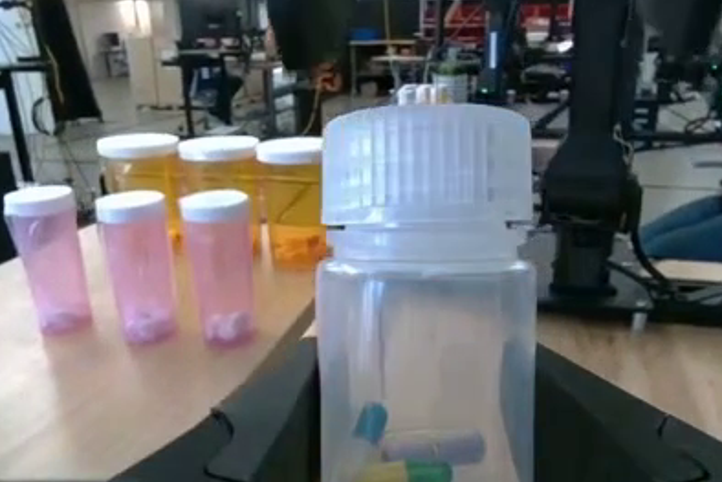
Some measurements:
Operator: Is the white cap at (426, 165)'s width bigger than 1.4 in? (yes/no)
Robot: no
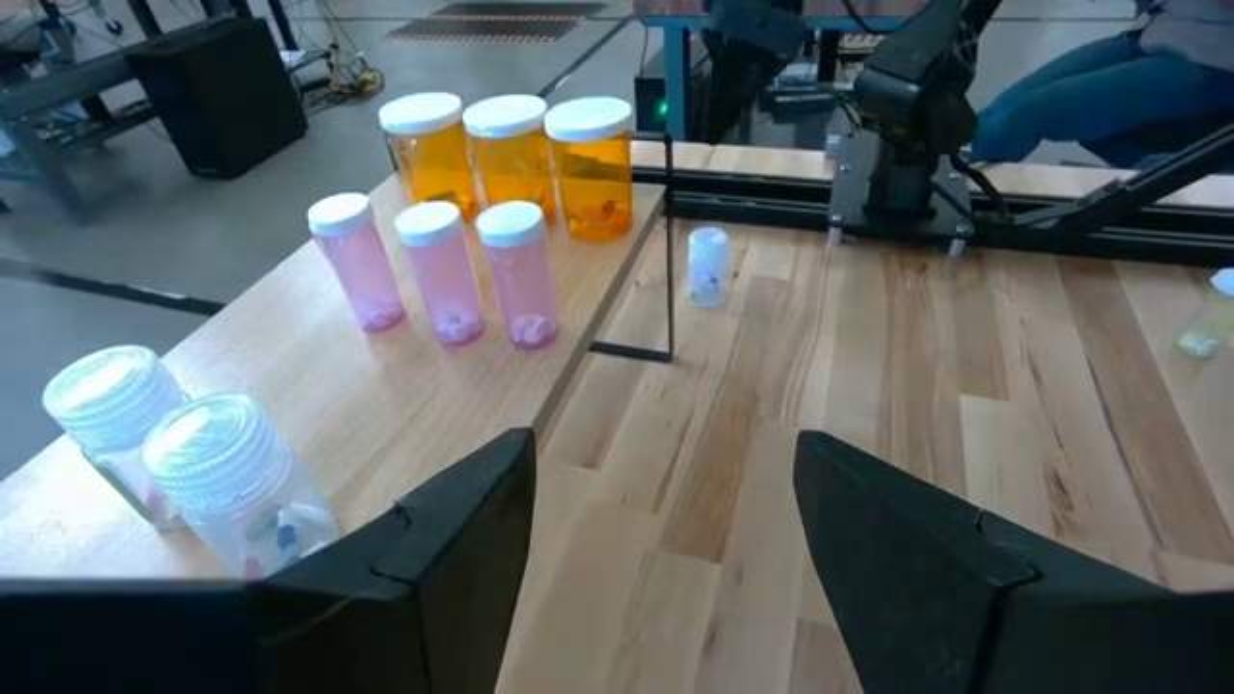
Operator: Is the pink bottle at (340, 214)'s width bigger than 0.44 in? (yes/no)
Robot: yes
